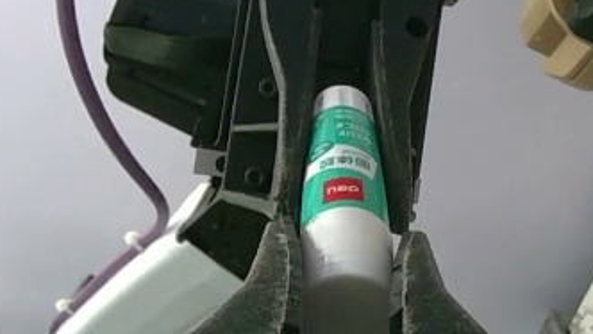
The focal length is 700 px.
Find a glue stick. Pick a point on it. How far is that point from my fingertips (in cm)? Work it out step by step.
Where the fingertips would meet: pixel (365, 245), depth ≈ 14.9 cm
Glue stick: pixel (345, 236), depth ≈ 13.2 cm
Ahead = object depth − fingertip depth = 13.2 − 14.9 = -1.7 cm
Right of the fingertips ≈ -0.3 cm
Down from the fingertips ≈ -0.4 cm
Distance = √(ahead² + right² + down²) = √((-1.7)² + (-0.3)² + (-0.4)²) = 1.8 cm
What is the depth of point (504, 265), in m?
0.80
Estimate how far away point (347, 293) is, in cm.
12.3
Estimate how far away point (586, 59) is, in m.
0.46
